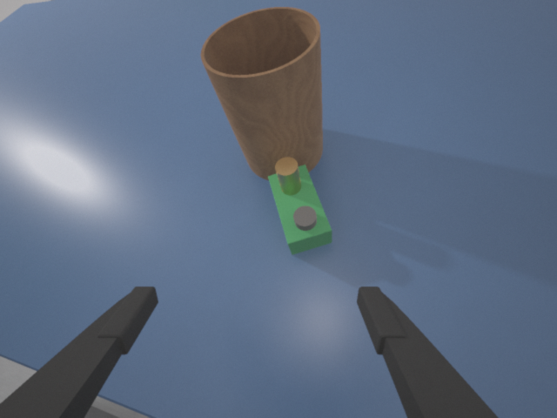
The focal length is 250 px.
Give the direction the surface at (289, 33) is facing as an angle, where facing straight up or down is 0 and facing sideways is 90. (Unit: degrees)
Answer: 90 deg
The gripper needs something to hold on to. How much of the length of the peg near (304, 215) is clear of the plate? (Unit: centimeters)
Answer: 0.8 cm
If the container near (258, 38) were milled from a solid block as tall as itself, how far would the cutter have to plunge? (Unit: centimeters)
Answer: 10.3 cm
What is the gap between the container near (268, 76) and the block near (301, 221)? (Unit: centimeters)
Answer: 0.5 cm
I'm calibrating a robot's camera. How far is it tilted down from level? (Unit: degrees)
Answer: 59 deg
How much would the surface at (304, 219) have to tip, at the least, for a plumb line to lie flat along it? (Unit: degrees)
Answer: 90 deg
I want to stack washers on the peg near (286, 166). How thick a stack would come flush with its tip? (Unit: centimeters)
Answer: 2.8 cm
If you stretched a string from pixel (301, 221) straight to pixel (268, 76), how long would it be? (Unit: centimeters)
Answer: 9.8 cm
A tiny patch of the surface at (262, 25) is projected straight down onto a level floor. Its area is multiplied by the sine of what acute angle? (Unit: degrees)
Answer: 0 deg
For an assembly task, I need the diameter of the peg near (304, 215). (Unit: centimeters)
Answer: 1.7 cm
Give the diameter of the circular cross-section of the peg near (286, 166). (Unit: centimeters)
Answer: 1.7 cm
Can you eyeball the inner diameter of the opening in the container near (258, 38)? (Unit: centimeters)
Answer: 7.8 cm
